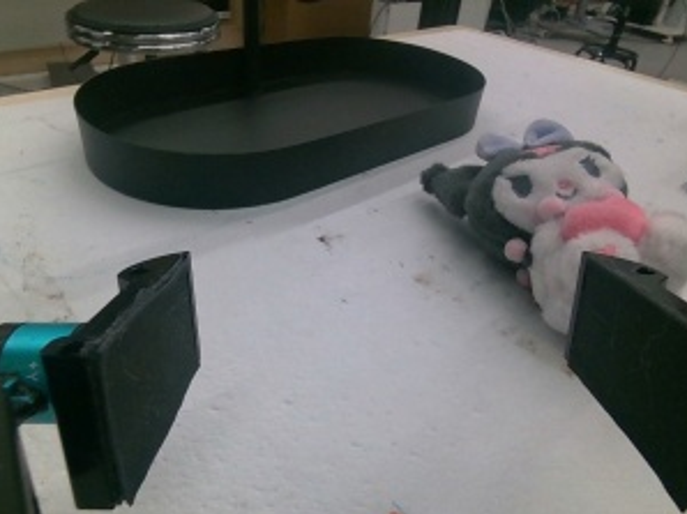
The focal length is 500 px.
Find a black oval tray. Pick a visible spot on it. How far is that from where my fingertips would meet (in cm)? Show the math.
Where the fingertips would meet: pixel (381, 309), depth ≈ 11.4 cm
Black oval tray: pixel (210, 139), depth ≈ 31.5 cm
Forward = object depth − fingertip depth = 31.5 − 11.4 = 20.1 cm
Right of the fingertips ≈ -9.0 cm
Down from the fingertips ≈ -9.4 cm
Straight-line distance = √(forward² + right² + down²) = √(20.1² + (-9.0)² + (-9.4)²) = 23.9 cm
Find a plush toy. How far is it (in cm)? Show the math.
Pixel: (547, 210)
Edges: (512, 267), (618, 168)
Apparent size = √((618 − 512)² + (267 − 168)²) = 145 px
Real size ≈ 6.0 cm
Distance from the camera = focal length × real size ÷ apparent size = 500 × 6.0 ÷ 145 = 20.7 cm
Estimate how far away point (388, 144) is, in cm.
30.2
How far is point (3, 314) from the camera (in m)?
0.18
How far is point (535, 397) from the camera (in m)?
0.17
